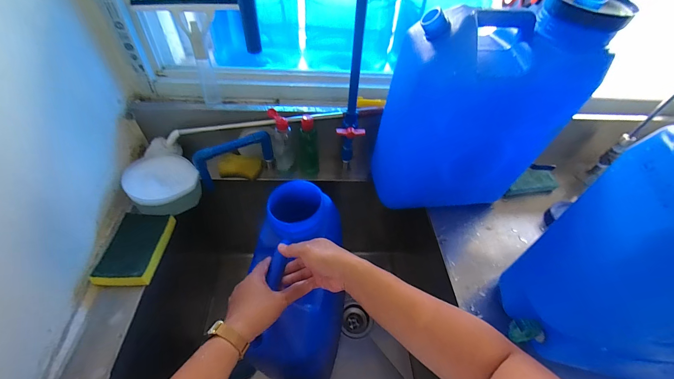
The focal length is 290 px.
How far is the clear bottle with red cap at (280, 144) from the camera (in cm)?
71.9
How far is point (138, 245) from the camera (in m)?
0.561
